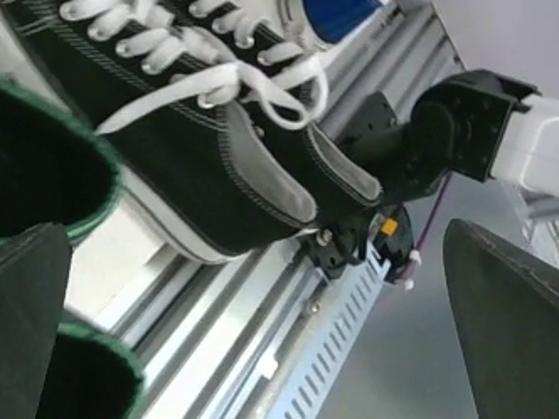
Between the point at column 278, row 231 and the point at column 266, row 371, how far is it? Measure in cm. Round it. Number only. 11
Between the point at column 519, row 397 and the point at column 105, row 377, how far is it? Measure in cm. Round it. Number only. 17
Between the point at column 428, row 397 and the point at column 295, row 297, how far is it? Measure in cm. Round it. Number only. 19
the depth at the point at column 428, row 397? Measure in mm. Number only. 585
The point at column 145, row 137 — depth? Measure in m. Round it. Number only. 0.35
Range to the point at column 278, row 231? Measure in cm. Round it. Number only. 38
